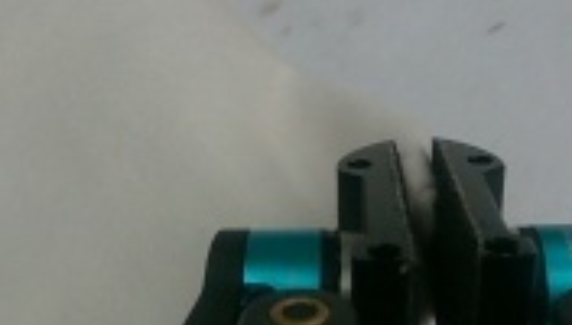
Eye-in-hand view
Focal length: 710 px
Which one is less deep in the scene, the point at [255, 180] or the point at [554, 300]?
A: the point at [255, 180]
B: the point at [554, 300]
=> B: the point at [554, 300]
From where the camera sits, does the point at [563, 206] lie nearer than the point at [498, 284]?
A: Yes
B: No
=> B: No
If you measured straight from the point at [563, 206] to the point at [498, 284] with a ruler, what would you get?
A: 71 millimetres
B: 35 millimetres
=> A: 71 millimetres
What's the camera's distance to the point at [456, 131]?
A: 153 millimetres
B: 79 millimetres
C: 573 millimetres
D: 296 millimetres
=> A: 153 millimetres
Which of the point at [193, 235] and the point at [40, 95] is at the greater distance from the camera?
A: the point at [193, 235]
B: the point at [40, 95]
=> B: the point at [40, 95]
What is the Euclidean distance between the point at [193, 235] and the point at [40, 95]?
A: 27 millimetres
B: 58 millimetres
=> B: 58 millimetres
Find the real distance, not the image one, between the point at [456, 131] and the point at [554, 300].
A: 84 millimetres
B: 158 millimetres
=> A: 84 millimetres
